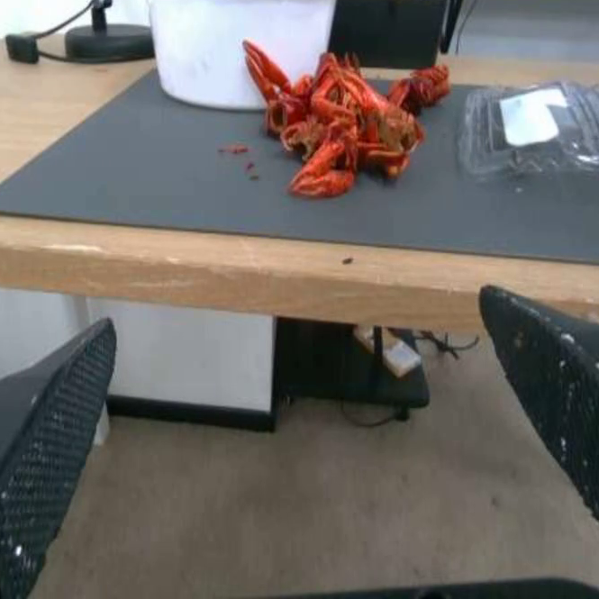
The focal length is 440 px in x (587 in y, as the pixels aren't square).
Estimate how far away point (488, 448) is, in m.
1.163
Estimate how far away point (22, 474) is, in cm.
7.9
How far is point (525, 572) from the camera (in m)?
0.935
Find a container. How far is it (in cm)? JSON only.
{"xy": [203, 16], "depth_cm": 40.9}
